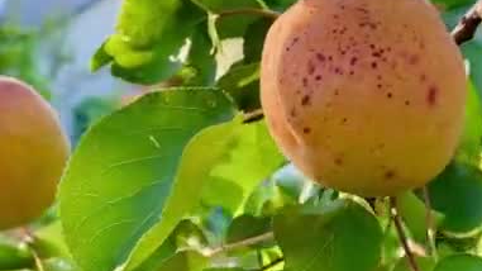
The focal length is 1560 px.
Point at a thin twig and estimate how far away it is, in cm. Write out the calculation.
Pixel: (429, 222)
Opposite edges: (425, 186), (433, 255)
Apparent size = √((433 − 425)² + (255 − 186)²) = 69 px
Real size ≈ 1.8 cm
Distance = focal length × real size ÷ apparent size = 1560 × 1.8 ÷ 69 = 40.7 cm
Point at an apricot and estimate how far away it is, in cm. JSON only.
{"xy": [364, 88], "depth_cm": 35.2}
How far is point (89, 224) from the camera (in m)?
0.379
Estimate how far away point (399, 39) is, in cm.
35.9
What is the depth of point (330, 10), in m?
0.367
